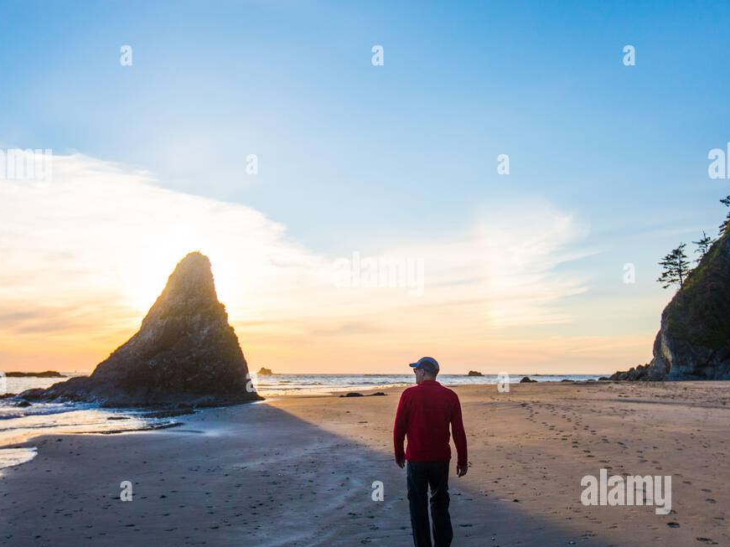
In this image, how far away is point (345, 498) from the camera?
11.0 metres

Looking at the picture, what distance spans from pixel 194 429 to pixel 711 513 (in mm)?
22624

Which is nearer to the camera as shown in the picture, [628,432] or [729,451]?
[729,451]

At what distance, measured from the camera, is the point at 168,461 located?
1656cm

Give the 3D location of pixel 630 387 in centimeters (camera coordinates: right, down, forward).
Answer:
(2514, 1086, 5099)

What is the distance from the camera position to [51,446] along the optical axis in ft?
66.1

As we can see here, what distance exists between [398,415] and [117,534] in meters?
5.29

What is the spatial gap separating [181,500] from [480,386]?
6002 cm

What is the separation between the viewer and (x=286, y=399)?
46.7 m

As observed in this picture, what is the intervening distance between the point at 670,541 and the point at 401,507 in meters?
4.61

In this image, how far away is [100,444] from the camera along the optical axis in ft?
67.6

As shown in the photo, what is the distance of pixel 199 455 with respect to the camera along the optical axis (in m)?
17.7

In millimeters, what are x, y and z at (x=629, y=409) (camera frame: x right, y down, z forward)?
(13466, 6938, 27320)

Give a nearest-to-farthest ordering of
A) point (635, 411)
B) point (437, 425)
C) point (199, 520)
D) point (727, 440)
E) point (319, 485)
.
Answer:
point (437, 425) < point (199, 520) < point (319, 485) < point (727, 440) < point (635, 411)

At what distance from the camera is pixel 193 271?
52732 millimetres

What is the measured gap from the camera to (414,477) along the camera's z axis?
286 inches

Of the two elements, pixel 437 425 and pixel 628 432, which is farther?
pixel 628 432

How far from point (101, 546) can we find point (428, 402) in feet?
18.0

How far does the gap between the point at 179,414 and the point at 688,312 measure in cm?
6739

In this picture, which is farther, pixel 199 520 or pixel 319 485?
pixel 319 485

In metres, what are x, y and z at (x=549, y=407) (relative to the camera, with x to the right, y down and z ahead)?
(10.44, 7.63, 30.53)

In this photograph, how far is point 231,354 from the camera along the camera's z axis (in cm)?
5022

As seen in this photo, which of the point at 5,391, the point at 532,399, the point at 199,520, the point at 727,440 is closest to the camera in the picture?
the point at 199,520
